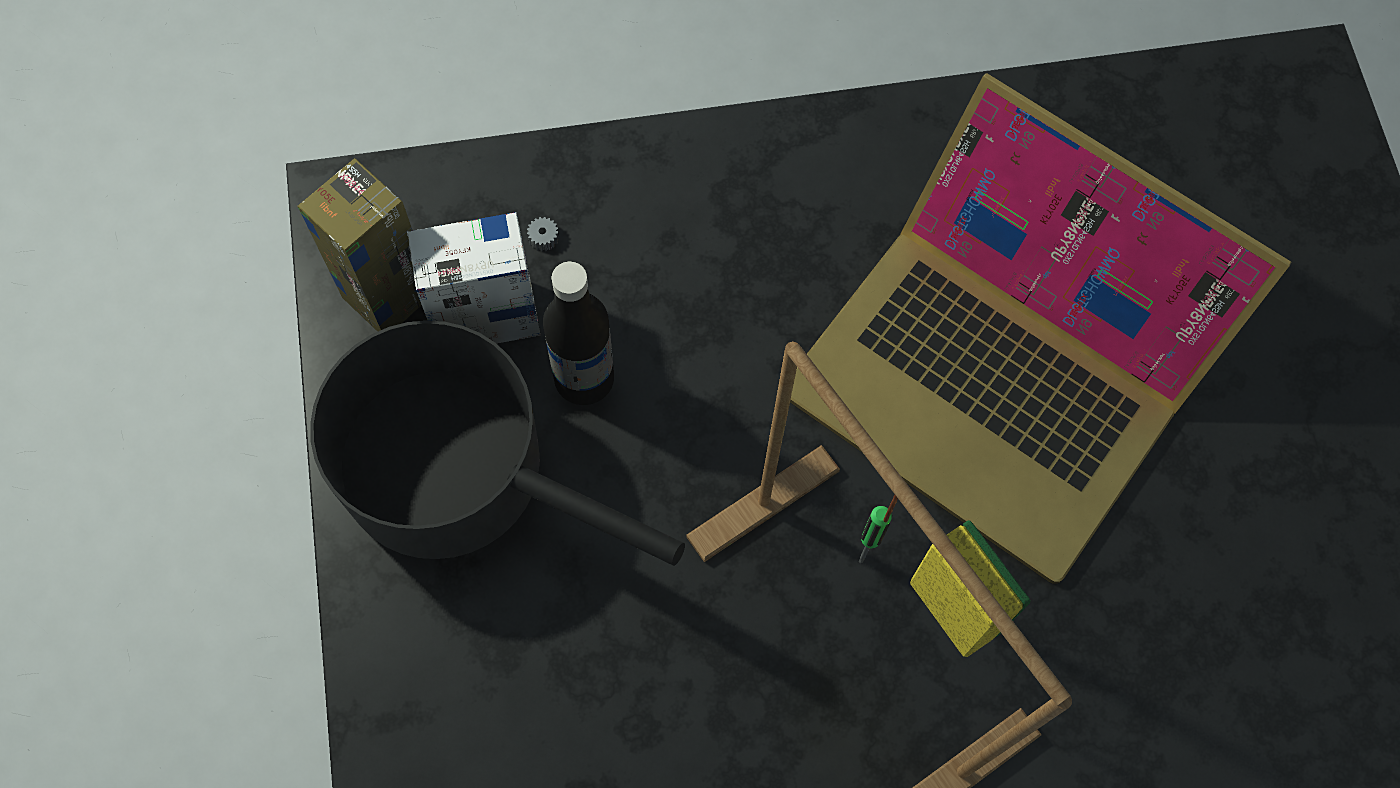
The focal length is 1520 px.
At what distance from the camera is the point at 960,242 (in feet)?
5.025

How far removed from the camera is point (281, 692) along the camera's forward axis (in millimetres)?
2283

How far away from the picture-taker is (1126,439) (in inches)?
58.57

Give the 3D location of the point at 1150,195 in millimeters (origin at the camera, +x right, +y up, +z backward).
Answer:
(414, 182, -1398)

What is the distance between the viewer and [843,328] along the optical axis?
152.5 centimetres

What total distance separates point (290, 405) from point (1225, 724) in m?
1.574

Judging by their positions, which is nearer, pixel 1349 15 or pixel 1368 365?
pixel 1368 365

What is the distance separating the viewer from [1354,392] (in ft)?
4.995

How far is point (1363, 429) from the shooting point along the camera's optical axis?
1.508m

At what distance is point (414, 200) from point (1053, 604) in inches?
29.96

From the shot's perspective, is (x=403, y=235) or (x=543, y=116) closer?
(x=403, y=235)

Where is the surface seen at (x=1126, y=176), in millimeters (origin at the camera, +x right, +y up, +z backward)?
(393, 200, -1402)

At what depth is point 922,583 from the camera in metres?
1.148

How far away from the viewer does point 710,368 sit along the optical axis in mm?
1520

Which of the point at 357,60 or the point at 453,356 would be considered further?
the point at 357,60

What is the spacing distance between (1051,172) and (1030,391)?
8.54 inches

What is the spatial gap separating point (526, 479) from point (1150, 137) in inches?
30.45

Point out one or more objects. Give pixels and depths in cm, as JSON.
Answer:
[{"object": "bottle", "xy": [578, 338], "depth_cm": 136.3}, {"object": "box", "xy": [364, 244], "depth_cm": 136.0}]
